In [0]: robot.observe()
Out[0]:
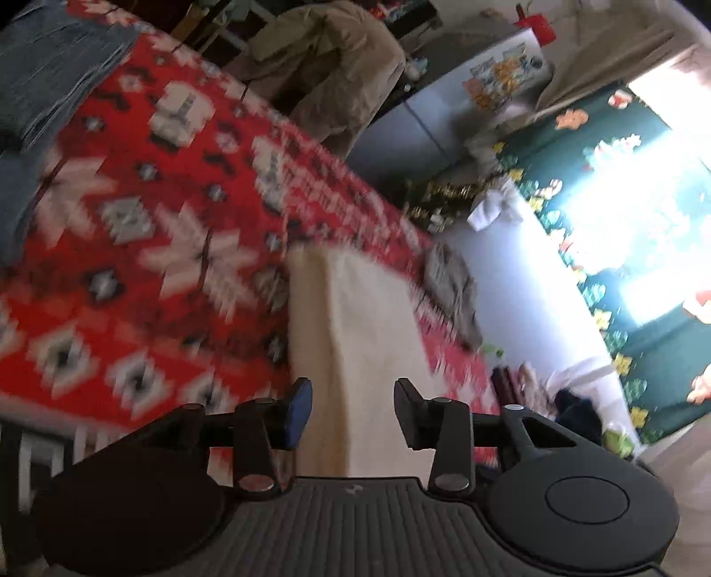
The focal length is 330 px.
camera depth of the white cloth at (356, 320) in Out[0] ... 25 cm
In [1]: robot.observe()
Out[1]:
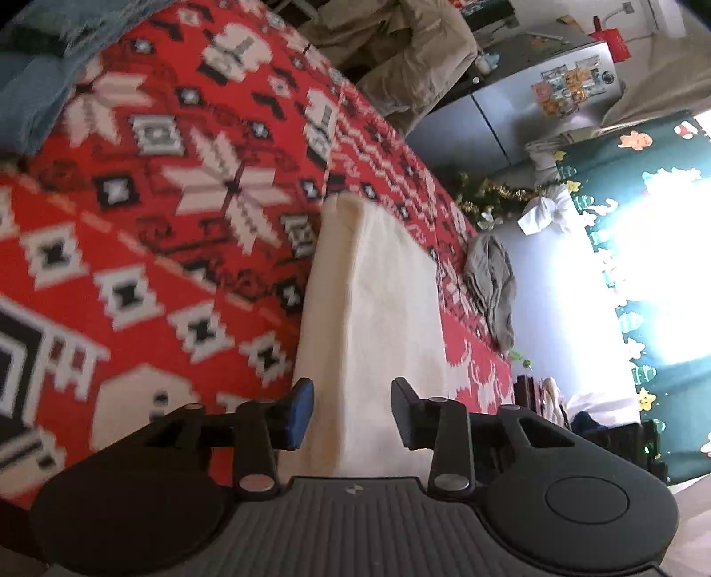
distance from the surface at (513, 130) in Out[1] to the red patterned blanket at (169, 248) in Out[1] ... 176 cm
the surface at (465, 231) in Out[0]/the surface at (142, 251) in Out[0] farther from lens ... The surface at (465, 231) in Out[0]
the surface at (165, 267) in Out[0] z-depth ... 18 cm
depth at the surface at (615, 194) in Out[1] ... 99 cm
